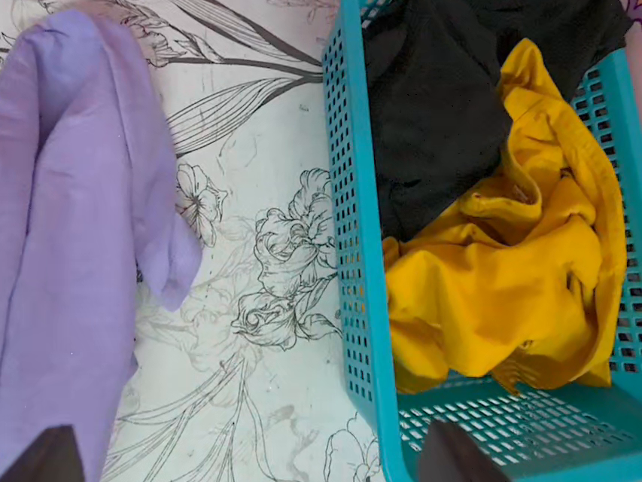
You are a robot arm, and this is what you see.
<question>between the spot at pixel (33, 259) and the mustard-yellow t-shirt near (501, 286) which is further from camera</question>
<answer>mustard-yellow t-shirt near (501, 286)</answer>
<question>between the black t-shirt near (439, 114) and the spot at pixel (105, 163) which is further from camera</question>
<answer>black t-shirt near (439, 114)</answer>
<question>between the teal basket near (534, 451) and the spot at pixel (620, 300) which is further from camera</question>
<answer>spot at pixel (620, 300)</answer>
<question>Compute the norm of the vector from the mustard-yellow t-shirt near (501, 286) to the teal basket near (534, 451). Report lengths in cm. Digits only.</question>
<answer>10.6</answer>
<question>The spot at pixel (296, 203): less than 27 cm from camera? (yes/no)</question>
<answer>No</answer>
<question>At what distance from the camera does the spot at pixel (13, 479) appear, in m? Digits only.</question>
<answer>0.078</answer>
